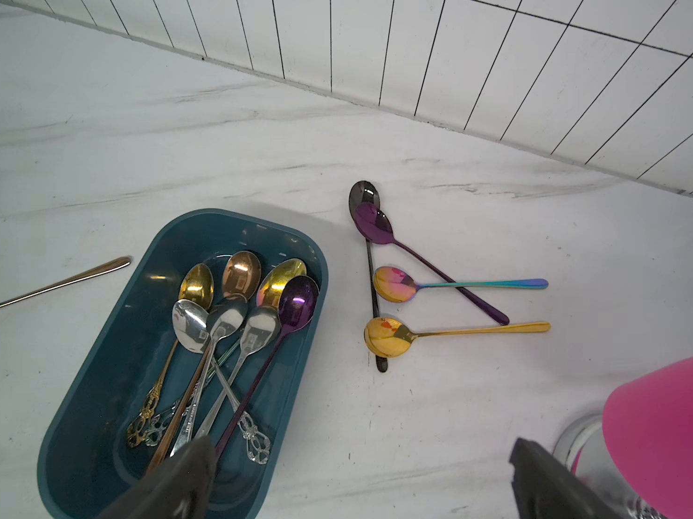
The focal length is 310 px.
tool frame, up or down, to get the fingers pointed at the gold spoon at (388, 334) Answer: down
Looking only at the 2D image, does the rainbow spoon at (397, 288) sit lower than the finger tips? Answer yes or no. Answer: No
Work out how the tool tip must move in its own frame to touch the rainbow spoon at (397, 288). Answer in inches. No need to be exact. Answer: right by 1, then down by 3, then forward by 9
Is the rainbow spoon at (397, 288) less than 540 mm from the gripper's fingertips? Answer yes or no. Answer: Yes
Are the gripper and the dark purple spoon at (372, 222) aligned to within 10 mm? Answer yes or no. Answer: No
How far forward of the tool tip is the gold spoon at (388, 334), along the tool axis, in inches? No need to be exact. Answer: 8
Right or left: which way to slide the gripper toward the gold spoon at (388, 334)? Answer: right
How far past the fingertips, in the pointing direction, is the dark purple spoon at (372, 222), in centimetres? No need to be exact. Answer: 29
